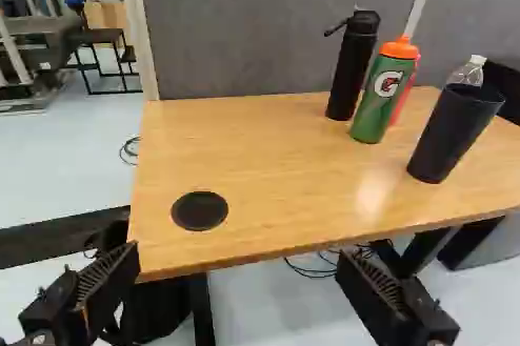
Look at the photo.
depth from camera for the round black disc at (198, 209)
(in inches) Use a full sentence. The distance between the lens and the round black disc at (198, 209) is 16.3 in.
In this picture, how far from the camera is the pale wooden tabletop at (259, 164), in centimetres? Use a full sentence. The camera sees the pale wooden tabletop at (259, 164) at a depth of 52.7 cm.
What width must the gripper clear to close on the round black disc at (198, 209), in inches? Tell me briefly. The round black disc at (198, 209) is roughly 3.6 in across.
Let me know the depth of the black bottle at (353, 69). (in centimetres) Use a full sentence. The distance from the camera to the black bottle at (353, 69) is 61.8 cm.
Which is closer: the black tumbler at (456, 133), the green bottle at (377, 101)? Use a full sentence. Weighing the black tumbler at (456, 133) against the green bottle at (377, 101) for camera distance, the nearer is the black tumbler.
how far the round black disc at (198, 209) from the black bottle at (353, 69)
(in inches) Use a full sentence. The straight-line distance between the round black disc at (198, 209) and the black bottle at (353, 69) is 20.7 in.
